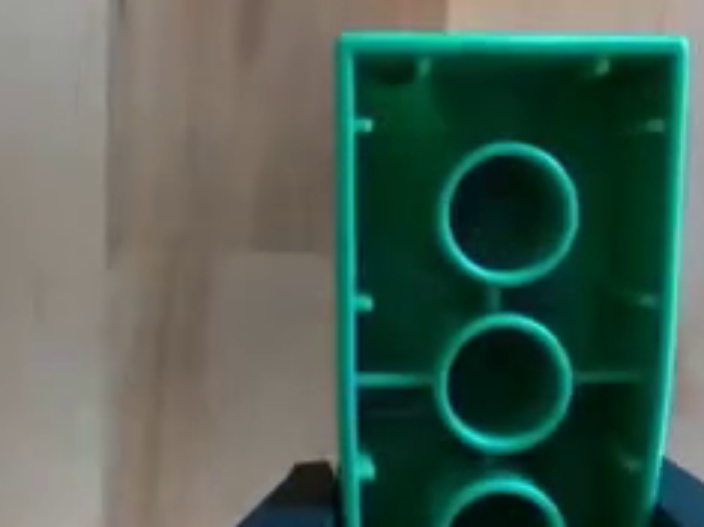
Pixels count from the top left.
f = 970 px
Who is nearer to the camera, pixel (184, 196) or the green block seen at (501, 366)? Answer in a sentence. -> It's the green block seen at (501, 366).
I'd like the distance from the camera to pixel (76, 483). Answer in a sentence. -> Its depth is about 133 mm.
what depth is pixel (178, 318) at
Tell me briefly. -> Maybe 131 mm.
